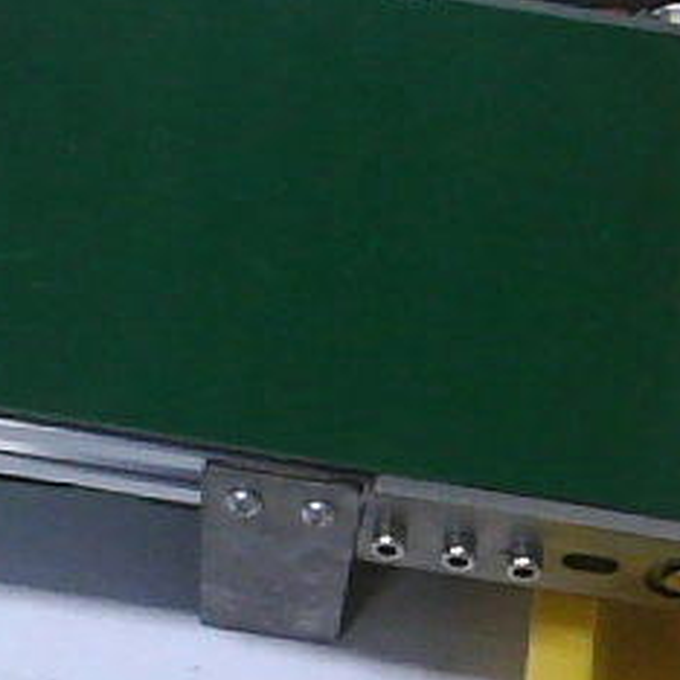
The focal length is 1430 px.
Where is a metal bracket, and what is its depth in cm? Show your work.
Position in the image: (280, 530)
Endpoints: (202, 541), (351, 560)
Size in pixels = sqrt((351 - 202)^2 + (560 - 541)^2) = 150 px
Real size ≈ 3.3 cm
Depth = focal length * real size / size in pixels = 1430 * 3.3 / 150 = 31.5 cm
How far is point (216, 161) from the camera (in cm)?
33.0
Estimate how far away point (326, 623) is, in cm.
33.5
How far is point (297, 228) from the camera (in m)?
0.322
